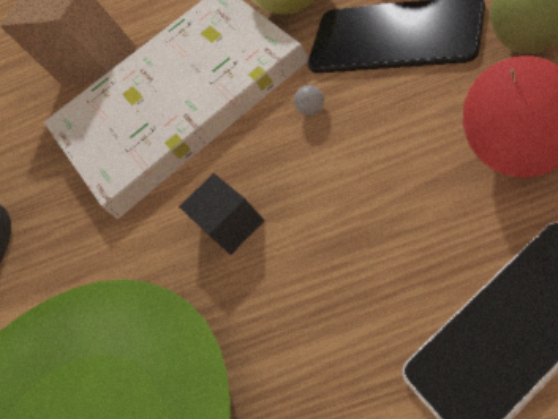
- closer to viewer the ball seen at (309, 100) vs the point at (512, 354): The point at (512, 354).
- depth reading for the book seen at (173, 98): 641 mm.
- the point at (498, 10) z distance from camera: 494 mm.
